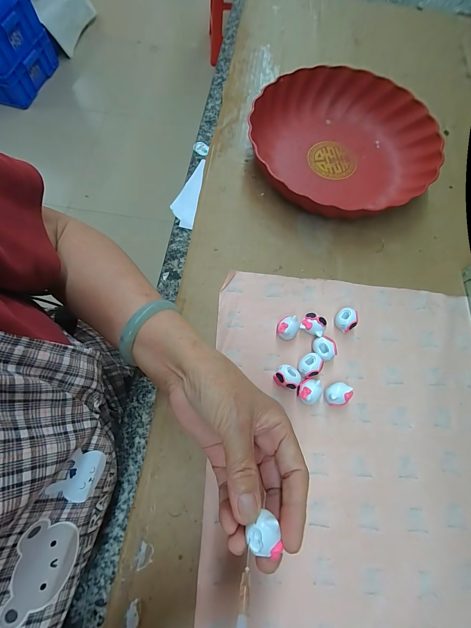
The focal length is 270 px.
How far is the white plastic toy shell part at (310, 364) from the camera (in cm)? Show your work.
Endpoints: (299, 373), (321, 358)
Physical size ~ 2.7 cm
Size in pixels = sqrt((321 - 299)**2 + (373 - 358)**2) = 27 px
Distance from the camera = focal length * physical size / size in pixels = 270 * 2.7 / 27 = 27.0 cm
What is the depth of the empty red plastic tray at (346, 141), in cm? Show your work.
Endpoints: (250, 141), (443, 141)
Physical size ~ 26.2 cm
Size in pixels = 443 - 250 = 193 px
Distance from the camera = focal length * physical size / size in pixels = 270 * 26.2 / 193 = 36.7 cm
